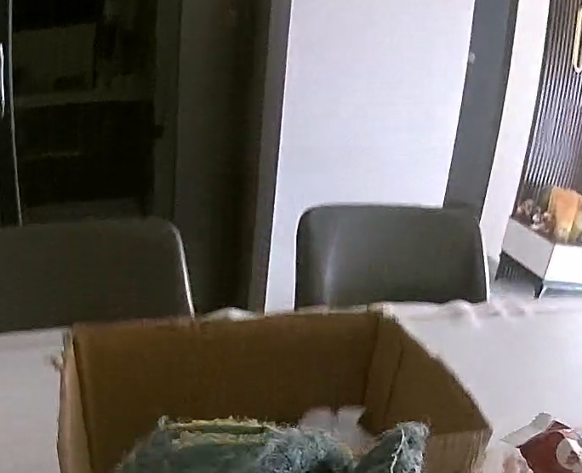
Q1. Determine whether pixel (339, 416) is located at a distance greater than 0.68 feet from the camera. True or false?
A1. True

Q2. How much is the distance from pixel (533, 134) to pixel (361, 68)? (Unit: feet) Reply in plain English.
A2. About 5.6 feet apart.

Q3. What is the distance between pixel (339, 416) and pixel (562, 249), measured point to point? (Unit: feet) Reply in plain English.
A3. I get 8.4 feet.

